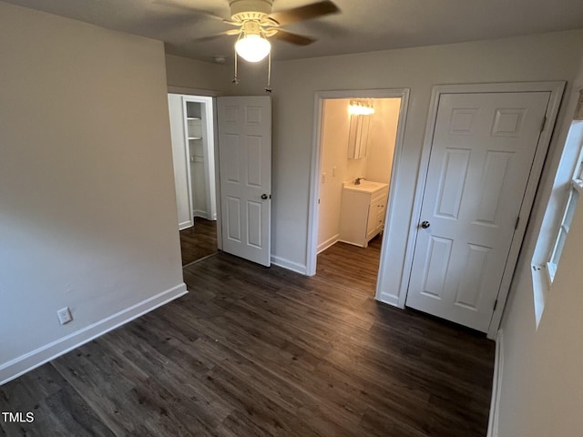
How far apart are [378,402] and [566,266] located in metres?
1.41

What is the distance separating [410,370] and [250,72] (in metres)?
3.24

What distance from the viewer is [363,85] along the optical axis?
2.71 metres

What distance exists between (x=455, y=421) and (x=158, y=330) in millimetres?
2291

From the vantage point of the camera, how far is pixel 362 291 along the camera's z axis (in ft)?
10.8

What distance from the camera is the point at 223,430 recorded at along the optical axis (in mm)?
1768

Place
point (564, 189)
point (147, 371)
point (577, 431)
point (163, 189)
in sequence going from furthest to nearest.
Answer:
point (163, 189) → point (147, 371) → point (564, 189) → point (577, 431)

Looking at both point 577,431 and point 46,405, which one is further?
point 46,405

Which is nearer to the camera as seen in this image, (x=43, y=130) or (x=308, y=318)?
(x=43, y=130)

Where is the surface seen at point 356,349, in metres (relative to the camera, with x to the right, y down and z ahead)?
(0.53, 1.06, 2.44)

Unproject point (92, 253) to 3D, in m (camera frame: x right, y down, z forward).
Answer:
(-1.56, 0.27, 2.36)

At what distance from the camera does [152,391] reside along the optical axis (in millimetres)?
1996

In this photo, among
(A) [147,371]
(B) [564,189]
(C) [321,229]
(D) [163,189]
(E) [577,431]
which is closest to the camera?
(E) [577,431]

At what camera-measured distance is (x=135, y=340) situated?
246 centimetres

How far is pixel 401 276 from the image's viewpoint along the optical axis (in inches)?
116

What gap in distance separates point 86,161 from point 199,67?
1676 millimetres

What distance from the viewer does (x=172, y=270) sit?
2998mm

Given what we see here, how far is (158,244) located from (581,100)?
10.3ft

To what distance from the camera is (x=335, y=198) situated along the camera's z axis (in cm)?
432

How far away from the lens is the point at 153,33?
224 cm

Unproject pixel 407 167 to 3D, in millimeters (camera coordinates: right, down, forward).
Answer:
(1026, -455, 2666)

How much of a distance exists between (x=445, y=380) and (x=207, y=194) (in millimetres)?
4388
